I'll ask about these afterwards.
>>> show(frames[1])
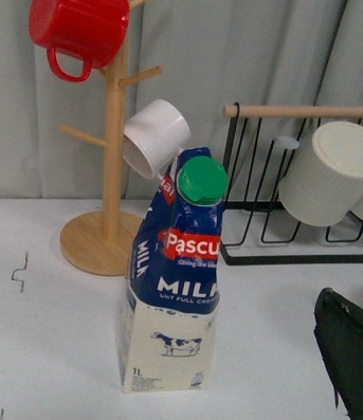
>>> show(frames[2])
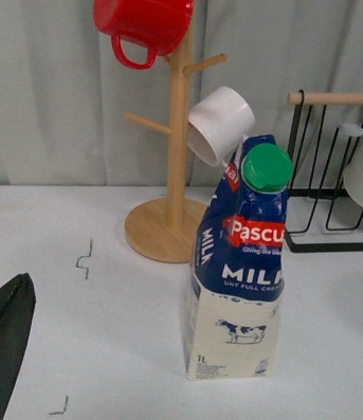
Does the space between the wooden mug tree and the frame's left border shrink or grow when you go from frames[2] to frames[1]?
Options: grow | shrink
shrink
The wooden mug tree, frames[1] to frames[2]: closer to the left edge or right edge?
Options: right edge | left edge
right edge
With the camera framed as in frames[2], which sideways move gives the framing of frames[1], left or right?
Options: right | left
right
